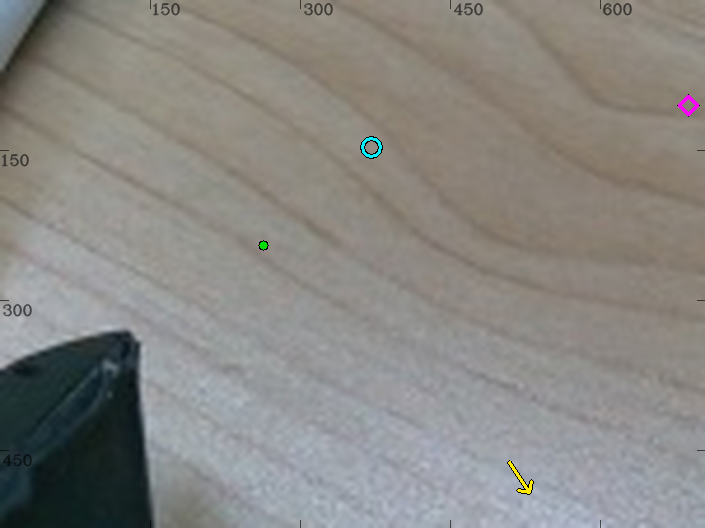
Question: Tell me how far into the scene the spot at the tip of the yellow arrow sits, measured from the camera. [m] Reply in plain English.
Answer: The depth is 0.104 m.

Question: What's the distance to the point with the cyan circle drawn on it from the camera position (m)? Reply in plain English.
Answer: Depth: 0.129 m.

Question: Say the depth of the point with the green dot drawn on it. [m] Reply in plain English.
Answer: It's about 0.123 m away.

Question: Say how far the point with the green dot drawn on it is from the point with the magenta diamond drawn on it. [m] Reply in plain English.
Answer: Approximately 0.057 m.

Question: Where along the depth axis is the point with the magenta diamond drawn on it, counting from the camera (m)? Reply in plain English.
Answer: Roughly 0.128 m.

